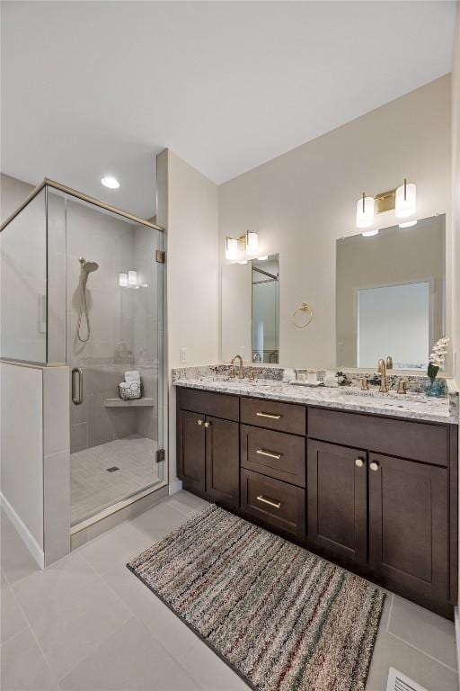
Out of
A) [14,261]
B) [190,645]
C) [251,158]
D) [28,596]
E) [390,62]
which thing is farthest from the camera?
[251,158]

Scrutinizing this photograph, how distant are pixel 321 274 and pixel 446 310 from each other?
2.70ft

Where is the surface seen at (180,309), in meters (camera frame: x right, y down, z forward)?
(-0.41, -0.30, 2.30)

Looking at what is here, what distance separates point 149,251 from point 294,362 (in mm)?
1425

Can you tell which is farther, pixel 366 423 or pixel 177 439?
pixel 177 439

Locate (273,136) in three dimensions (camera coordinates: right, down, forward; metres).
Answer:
(0.33, -1.59, 2.12)

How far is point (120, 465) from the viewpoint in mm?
2055

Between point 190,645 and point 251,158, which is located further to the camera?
point 251,158

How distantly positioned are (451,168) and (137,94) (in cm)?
193

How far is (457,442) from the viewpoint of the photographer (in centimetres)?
112

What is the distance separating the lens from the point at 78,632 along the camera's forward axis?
1.13m

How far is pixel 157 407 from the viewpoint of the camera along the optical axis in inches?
86.5

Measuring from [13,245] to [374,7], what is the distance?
2.43 m

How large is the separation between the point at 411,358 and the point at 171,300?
172cm

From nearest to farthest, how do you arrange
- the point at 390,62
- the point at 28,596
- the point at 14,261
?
the point at 28,596
the point at 390,62
the point at 14,261

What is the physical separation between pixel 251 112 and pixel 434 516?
2.51m

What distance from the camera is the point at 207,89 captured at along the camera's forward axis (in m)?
1.71

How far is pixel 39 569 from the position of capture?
57.3 inches

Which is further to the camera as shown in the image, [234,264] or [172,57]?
[234,264]

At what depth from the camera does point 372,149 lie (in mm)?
1880

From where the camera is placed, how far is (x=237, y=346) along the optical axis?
257cm

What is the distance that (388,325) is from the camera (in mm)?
1822

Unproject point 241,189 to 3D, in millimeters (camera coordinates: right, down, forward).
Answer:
(103, -1436, 2564)
